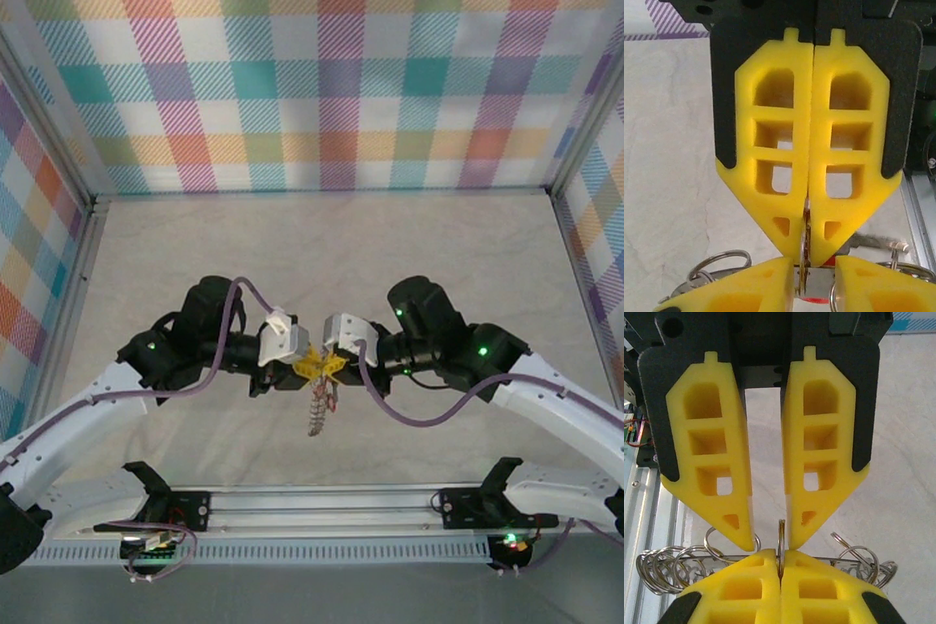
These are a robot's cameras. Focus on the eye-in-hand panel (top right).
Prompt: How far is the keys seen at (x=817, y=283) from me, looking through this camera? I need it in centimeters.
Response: It's about 9.7 cm away.

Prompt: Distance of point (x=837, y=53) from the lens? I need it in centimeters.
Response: Looks like 7.6 cm.

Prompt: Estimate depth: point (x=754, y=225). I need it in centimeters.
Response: It's about 37.9 cm away.

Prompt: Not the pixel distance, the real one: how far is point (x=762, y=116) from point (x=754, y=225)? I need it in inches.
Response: Roughly 12.3 in.

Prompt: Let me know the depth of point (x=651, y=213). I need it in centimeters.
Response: Roughly 40.4 cm.

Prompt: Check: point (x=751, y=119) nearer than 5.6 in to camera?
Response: Yes.

